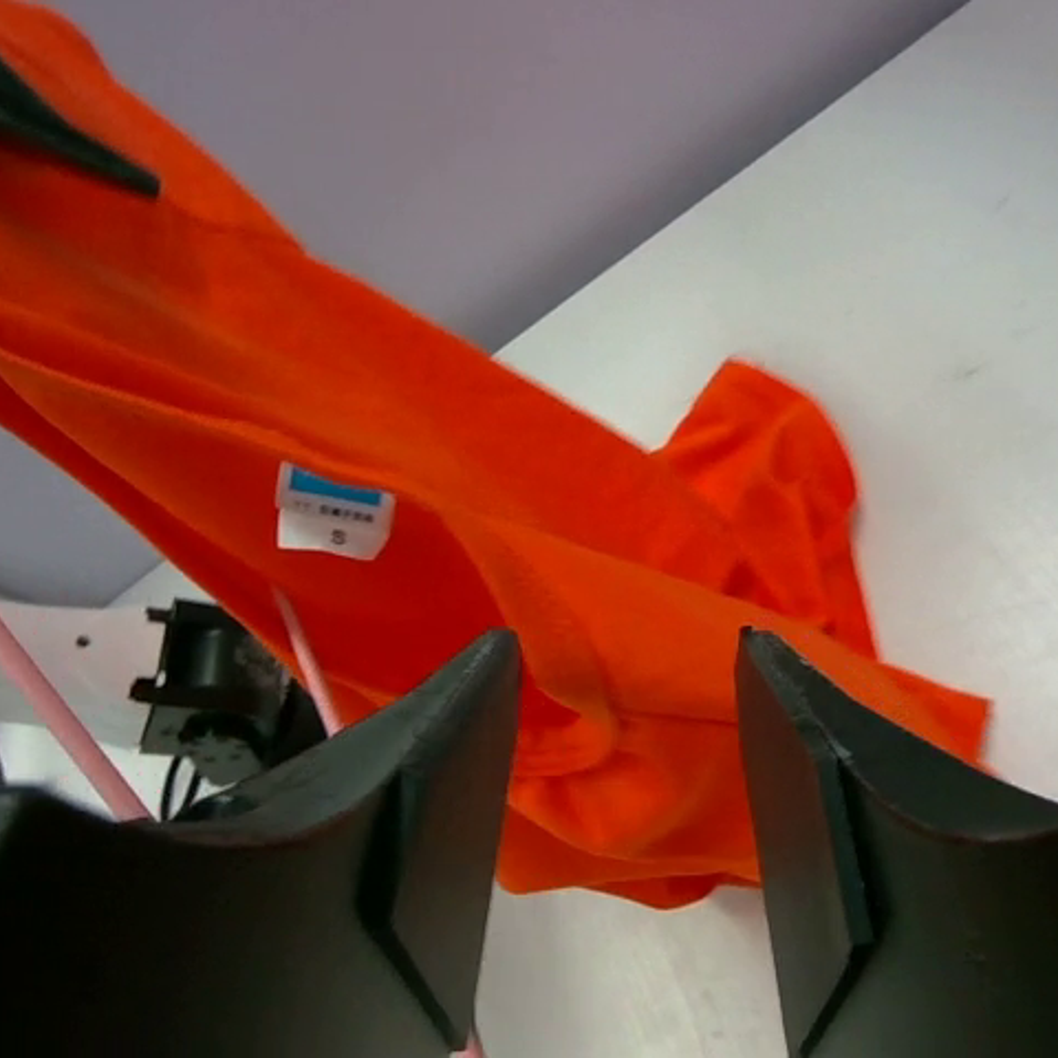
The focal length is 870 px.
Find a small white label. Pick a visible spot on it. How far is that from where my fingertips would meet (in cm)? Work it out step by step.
Where the fingertips would meet: pixel (625, 647), depth: about 14.9 cm
Small white label: pixel (327, 516), depth: about 20.3 cm
Forward = object depth - fingertip depth = 20.3 - 14.9 = 5.4 cm
Right of the fingertips: about -7.0 cm
Down from the fingertips: about -2.3 cm
Distance = sqrt(forward^2 + right^2 + down^2) = sqrt(5.4^2 + (-7.0)^2 + (-2.3)^2) = 9.1 cm
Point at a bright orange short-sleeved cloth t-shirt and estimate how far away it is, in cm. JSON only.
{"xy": [164, 342], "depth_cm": 20.3}
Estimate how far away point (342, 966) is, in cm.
6.2
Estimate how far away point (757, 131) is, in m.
0.708
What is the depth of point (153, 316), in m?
0.206
